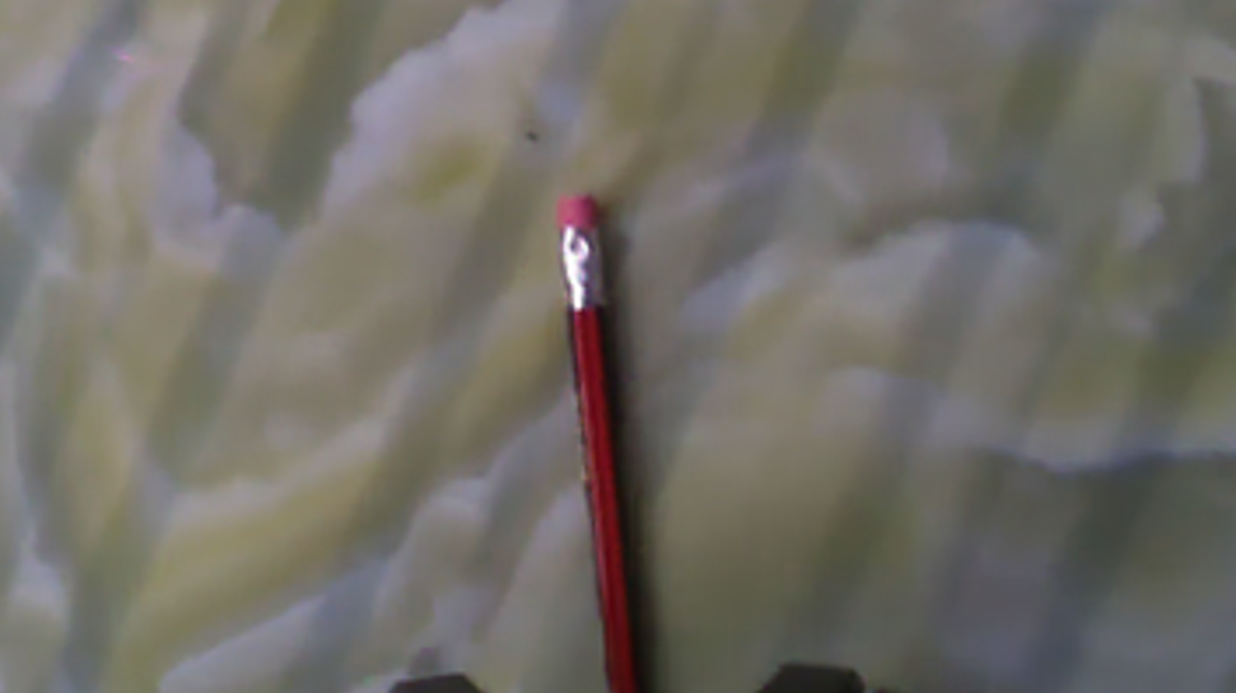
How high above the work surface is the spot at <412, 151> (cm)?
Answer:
0.0 cm
